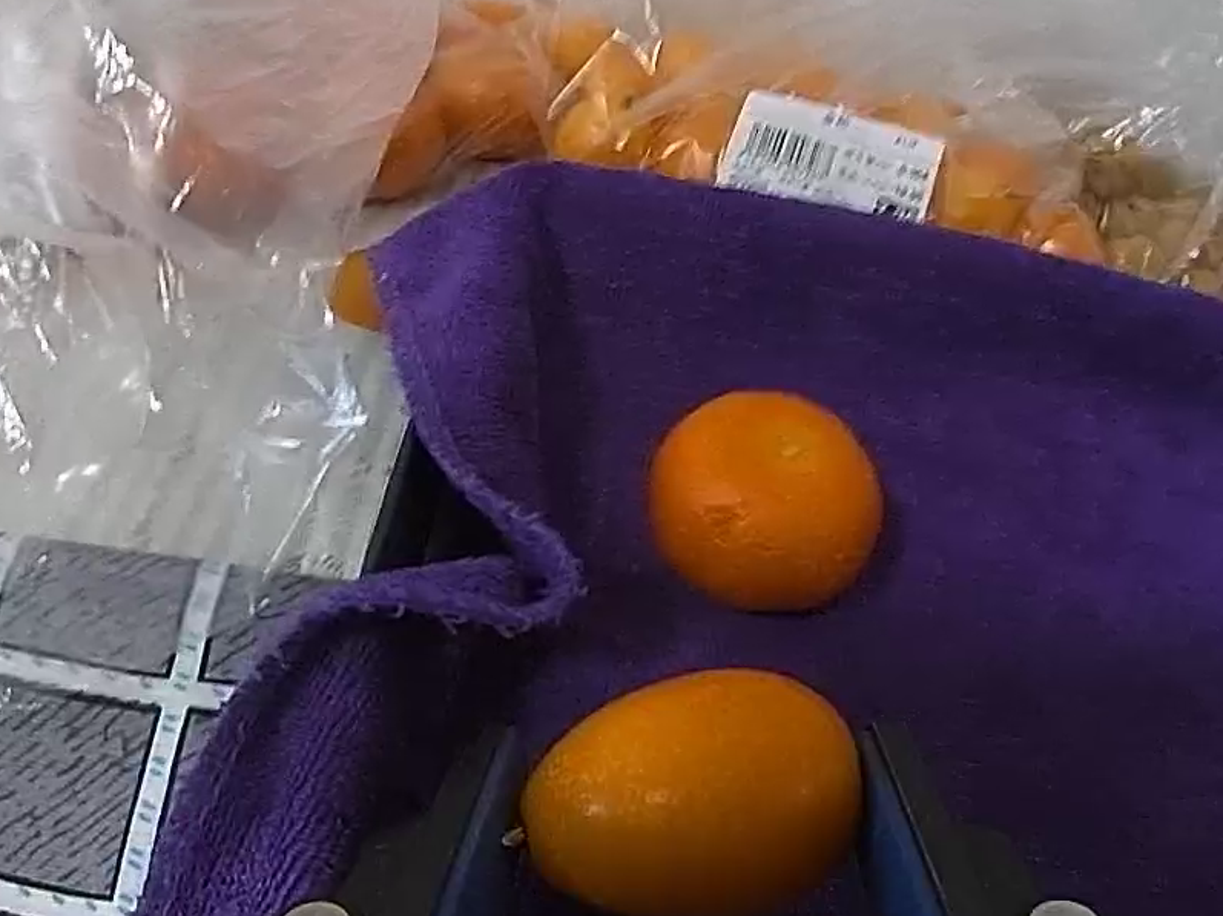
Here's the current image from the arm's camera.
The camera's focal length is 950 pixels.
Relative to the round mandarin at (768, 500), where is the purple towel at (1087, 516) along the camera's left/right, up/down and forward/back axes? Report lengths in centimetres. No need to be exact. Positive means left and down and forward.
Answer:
[-8, +0, +5]
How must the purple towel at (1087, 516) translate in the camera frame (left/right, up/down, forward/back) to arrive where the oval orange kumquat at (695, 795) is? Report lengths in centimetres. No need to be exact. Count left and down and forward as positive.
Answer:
[+9, +3, -10]
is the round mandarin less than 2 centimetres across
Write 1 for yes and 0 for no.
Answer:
0
